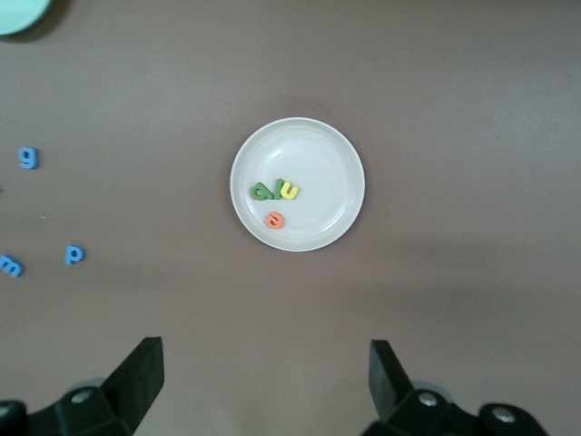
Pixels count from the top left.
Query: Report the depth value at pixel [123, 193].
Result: 55.9 centimetres
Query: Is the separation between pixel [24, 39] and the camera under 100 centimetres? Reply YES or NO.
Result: YES
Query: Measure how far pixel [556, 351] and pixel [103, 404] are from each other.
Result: 70.2 centimetres
